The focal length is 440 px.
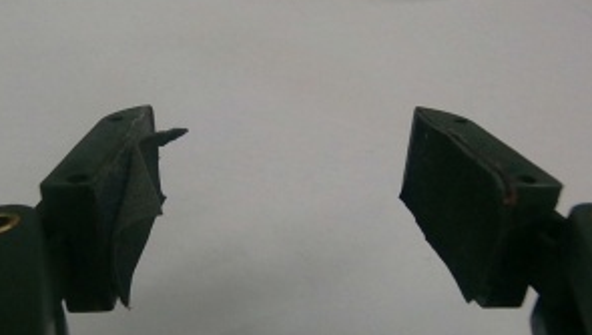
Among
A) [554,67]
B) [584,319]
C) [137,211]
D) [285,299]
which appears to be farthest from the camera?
[554,67]

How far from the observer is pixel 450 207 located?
96mm

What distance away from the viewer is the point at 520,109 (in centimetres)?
25.0

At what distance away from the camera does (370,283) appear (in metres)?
0.155

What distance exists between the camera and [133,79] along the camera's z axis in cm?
19.7

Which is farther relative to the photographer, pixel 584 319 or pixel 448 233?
pixel 448 233

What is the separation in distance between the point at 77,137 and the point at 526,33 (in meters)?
0.301

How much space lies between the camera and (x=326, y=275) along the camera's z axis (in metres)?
0.153

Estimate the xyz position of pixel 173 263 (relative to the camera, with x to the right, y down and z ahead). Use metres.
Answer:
(-0.041, 0.032, 0.142)

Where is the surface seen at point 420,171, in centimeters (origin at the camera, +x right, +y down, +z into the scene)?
(3.0, 0.1, 10.8)

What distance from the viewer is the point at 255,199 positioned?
0.167 meters

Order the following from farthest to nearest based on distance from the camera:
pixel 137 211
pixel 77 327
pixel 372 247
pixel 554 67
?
pixel 554 67 > pixel 372 247 > pixel 77 327 > pixel 137 211

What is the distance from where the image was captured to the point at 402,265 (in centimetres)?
16.3

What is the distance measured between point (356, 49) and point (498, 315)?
15.9 cm

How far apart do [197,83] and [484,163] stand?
0.150 m

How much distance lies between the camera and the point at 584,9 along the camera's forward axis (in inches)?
14.51

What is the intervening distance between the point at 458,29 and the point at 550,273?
0.255 metres

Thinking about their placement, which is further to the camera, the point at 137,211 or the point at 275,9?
the point at 275,9

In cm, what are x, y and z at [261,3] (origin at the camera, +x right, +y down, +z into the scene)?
(-2.2, -10.2, 26.8)

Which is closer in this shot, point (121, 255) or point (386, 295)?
point (121, 255)

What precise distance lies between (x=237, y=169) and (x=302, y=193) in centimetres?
2.8

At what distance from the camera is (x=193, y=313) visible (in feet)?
0.435

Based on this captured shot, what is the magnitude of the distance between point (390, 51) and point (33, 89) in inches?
7.53
